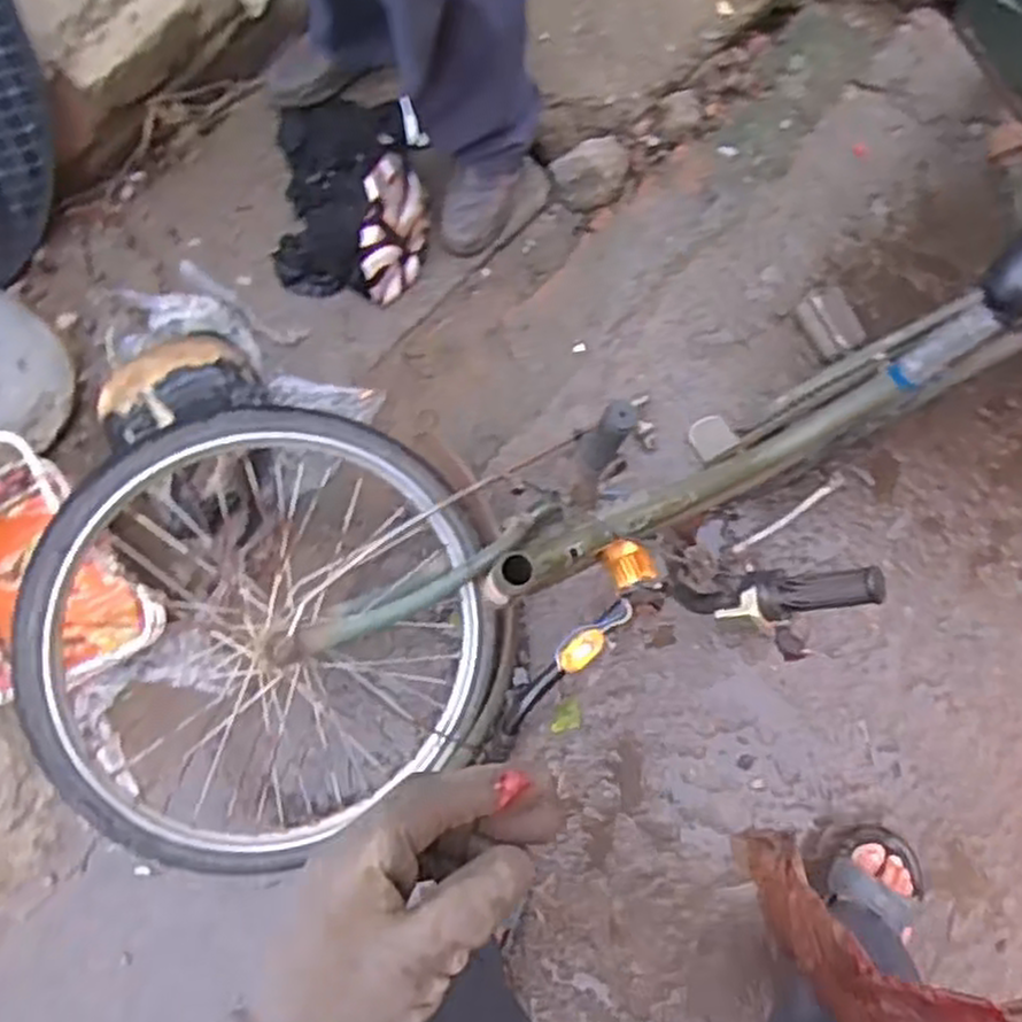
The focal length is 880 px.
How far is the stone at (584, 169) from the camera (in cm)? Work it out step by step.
Edges: (558, 197), (628, 151)
Real size ≈ 13.0 cm
Size in the image = √((628 - 558)² + (197 - 151)²) = 84 px
Depth = focal length × real size / size in the image = 880 × 13.0 / 84 = 136.2 cm
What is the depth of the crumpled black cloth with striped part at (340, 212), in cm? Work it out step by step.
Edges: (387, 102), (386, 305)
Real size ≈ 30.4 cm
Size in the image = √((387 - 386)² + (305 - 102)²) = 203 px
Depth = focal length × real size / size in the image = 880 × 30.4 / 203 = 131.8 cm
